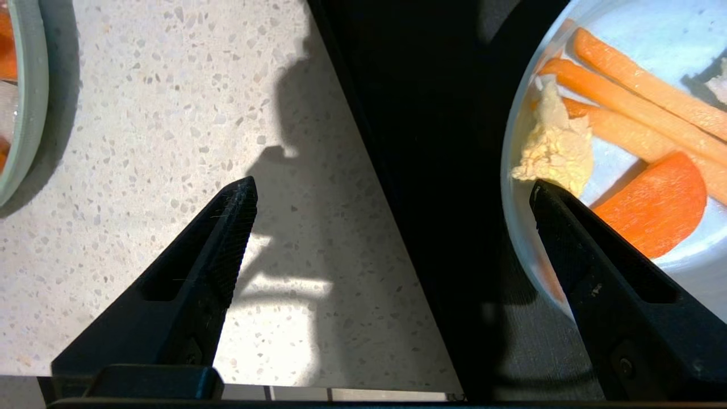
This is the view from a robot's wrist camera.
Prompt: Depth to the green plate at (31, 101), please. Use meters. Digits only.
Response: 0.145

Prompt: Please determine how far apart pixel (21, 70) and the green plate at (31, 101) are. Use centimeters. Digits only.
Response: 1.2

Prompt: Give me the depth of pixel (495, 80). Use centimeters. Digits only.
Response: 14.0

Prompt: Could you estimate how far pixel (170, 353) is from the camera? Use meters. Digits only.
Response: 0.065

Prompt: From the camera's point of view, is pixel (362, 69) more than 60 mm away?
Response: yes

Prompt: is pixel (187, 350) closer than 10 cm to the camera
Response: yes

